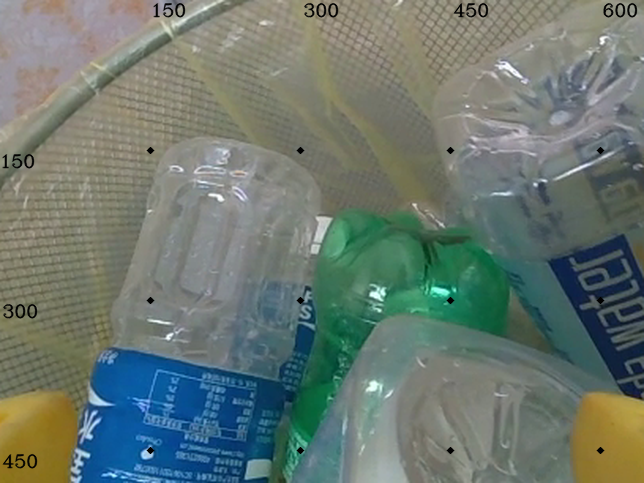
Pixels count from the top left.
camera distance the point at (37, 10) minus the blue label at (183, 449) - 0.385 m.
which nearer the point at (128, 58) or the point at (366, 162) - The point at (128, 58).
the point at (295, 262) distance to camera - 0.201 m.
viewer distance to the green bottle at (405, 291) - 0.187 m.
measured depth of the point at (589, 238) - 0.134 m.
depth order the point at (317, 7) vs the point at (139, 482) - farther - The point at (317, 7).
